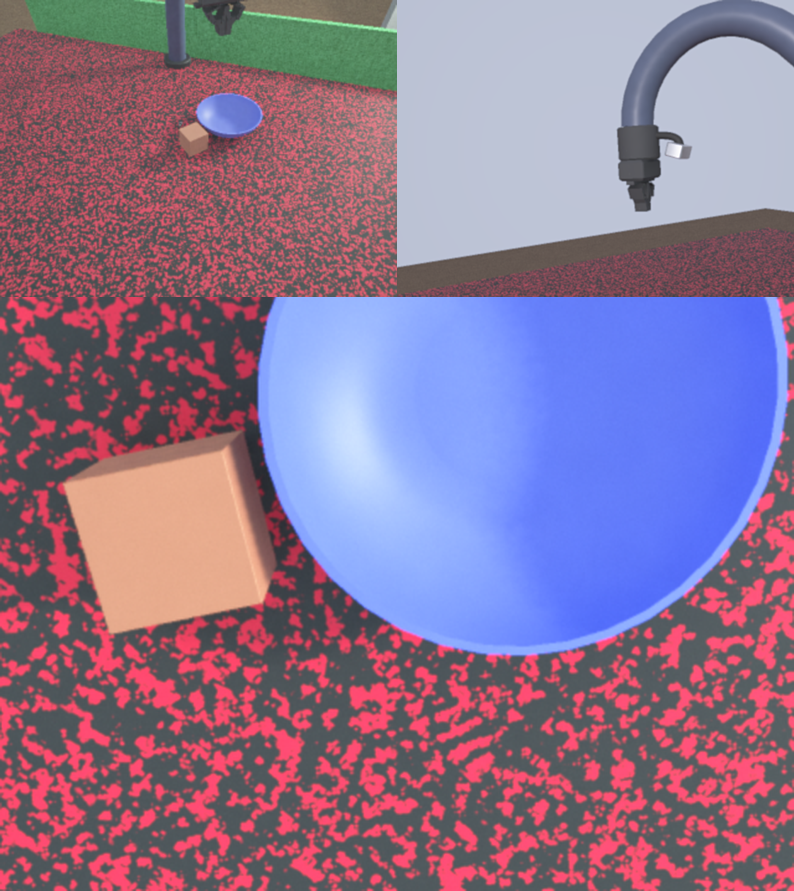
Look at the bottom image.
Q1. Any idea how far the bowl at pixel column 523, row 406 is from the cube at pixel column 174, row 531? Use centimeters. Number only.
A1. 12.3

Q2. Could you estimate how far the bowl at pixel column 523, row 406 is from the camera? Use centimeters. Number only.
A2. 34.0

Q3. Which sits further from the lens, the spot at pixel column 320, row 663 or the spot at pixel column 279, row 331?
A3. spot at pixel column 320, row 663

Q4. Does the camera see the spot at pixel column 611, row 684 from a shorter distance than the spot at pixel column 725, row 464?
A4. no

Q5. At what distance from the camera does the cube at pixel column 174, row 531 appear? Use centimeters. Number only.
A5. 30.5

Q6. Range to the spot at pixel column 113, row 732? Use centimeters. Number only.
A6. 37.5

Q7. What depth does the camera see the spot at pixel column 401, row 720 at? Use centimeters. Number only.
A7. 37.6

Q8. What's the camera depth reading for the spot at pixel column 506, row 314? Use centimeters. Number only.
A8. 33.2

